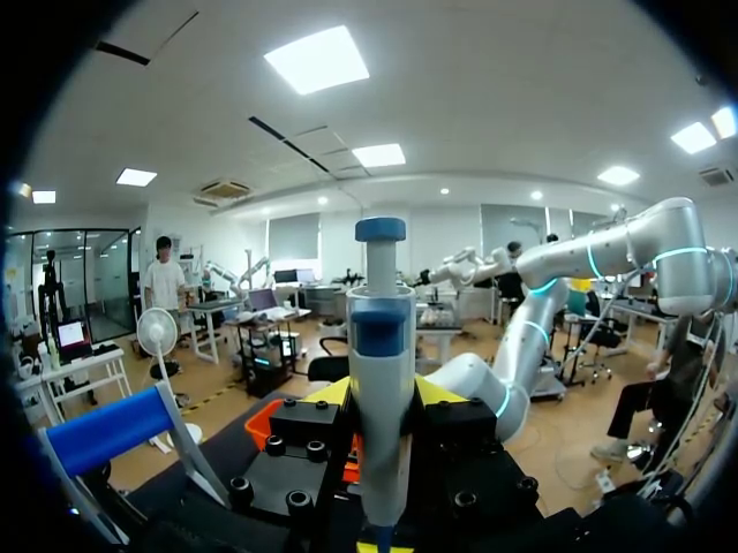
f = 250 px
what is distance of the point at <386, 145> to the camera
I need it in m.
2.52
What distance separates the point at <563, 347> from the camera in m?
2.76
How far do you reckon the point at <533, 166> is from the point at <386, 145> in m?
2.16
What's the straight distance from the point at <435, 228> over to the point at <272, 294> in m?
3.74
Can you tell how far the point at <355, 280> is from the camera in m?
4.71
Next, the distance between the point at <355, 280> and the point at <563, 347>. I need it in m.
3.82
